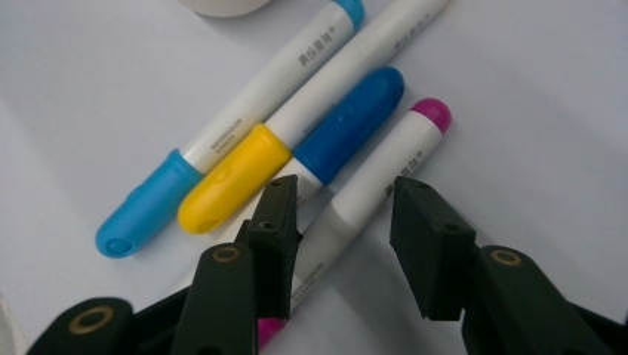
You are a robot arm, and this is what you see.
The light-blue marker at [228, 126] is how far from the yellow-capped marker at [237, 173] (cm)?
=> 1.9 centimetres.
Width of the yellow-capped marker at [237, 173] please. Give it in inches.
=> 0.6 inches.
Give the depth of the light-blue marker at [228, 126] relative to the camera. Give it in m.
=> 0.118 metres.
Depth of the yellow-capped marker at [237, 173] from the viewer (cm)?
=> 11.3 centimetres.
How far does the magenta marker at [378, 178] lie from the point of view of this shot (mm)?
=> 105 millimetres.
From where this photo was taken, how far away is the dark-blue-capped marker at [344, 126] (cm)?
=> 11.0 centimetres.
